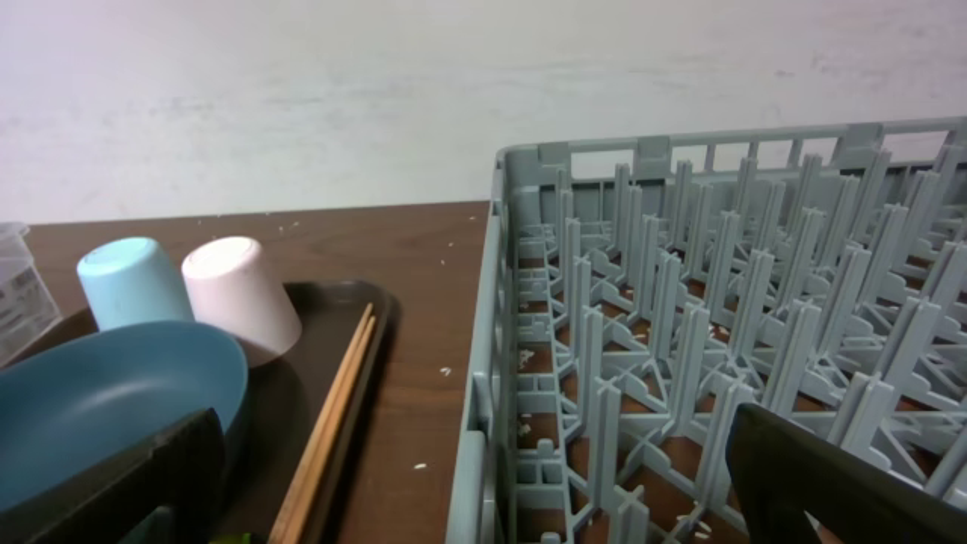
closest to end effector among the light-blue bowl @ (x=95, y=393) and the brown serving tray @ (x=290, y=383) - the brown serving tray
